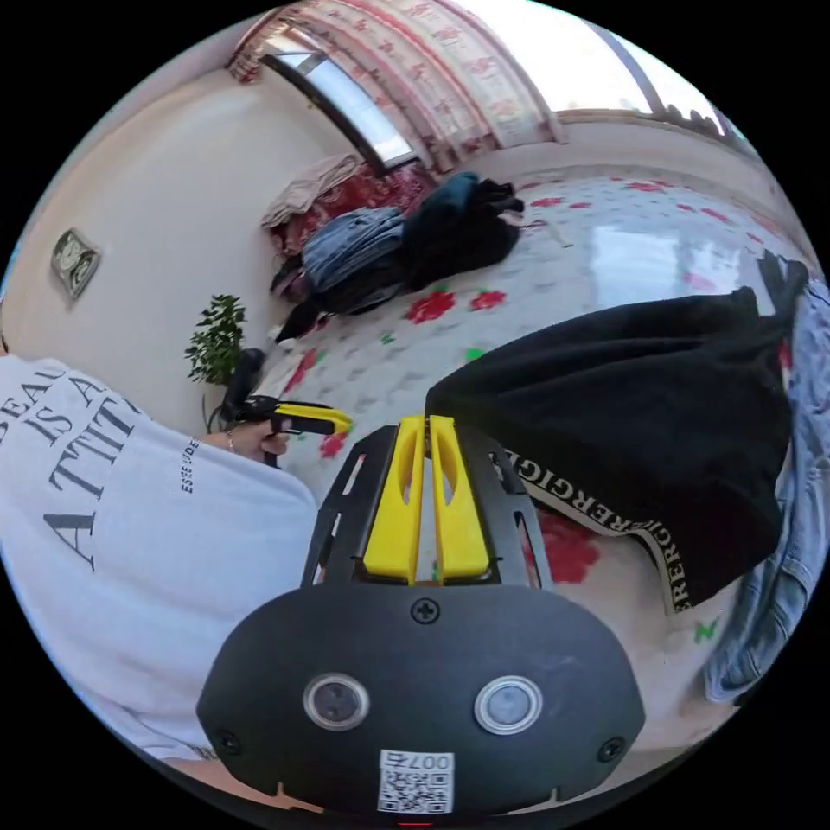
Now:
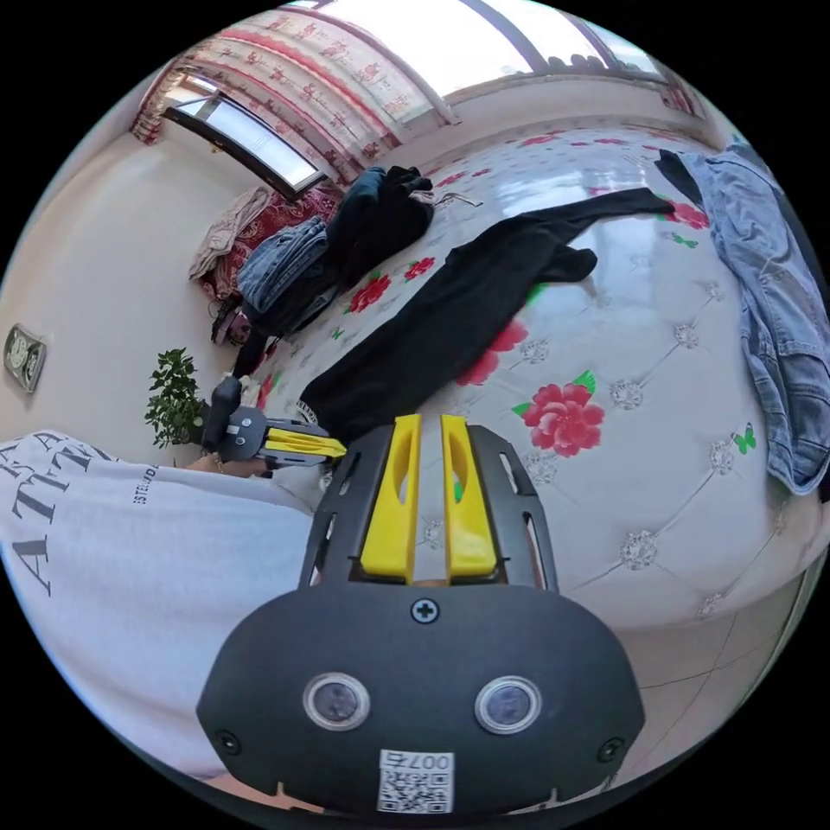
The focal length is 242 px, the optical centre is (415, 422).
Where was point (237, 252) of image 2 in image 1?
[313, 214]
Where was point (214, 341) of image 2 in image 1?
[272, 293]
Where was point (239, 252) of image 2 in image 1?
[315, 215]
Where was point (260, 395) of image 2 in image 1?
[301, 366]
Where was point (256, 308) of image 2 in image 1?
[315, 285]
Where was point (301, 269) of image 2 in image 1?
[369, 259]
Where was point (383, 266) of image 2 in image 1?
[452, 281]
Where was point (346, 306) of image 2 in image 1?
[404, 310]
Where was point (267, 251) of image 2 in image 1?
[340, 229]
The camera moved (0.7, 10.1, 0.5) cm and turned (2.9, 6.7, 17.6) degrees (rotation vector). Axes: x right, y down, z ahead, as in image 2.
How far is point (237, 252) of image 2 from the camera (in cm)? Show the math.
Same point in image 1: (313, 214)
Lens distortion: too large to triangulate
Estimated depth ≈ 101.0 cm
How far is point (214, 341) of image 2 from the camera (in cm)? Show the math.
Same point in image 1: (272, 293)
Lens distortion: too large to triangulate
Estimated depth ≈ 131.2 cm
